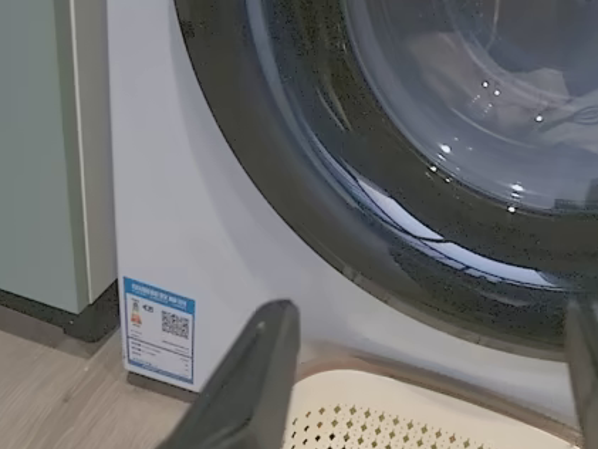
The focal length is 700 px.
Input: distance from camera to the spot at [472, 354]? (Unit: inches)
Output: 21.2 in
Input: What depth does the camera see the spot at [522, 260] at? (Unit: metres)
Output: 0.441 m
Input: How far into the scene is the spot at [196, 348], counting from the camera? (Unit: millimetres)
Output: 653 mm
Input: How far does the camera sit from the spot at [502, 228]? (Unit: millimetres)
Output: 444 mm
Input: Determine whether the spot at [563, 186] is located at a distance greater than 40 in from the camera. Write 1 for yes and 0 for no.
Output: 0
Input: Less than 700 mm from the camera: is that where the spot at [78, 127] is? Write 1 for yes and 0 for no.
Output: 1
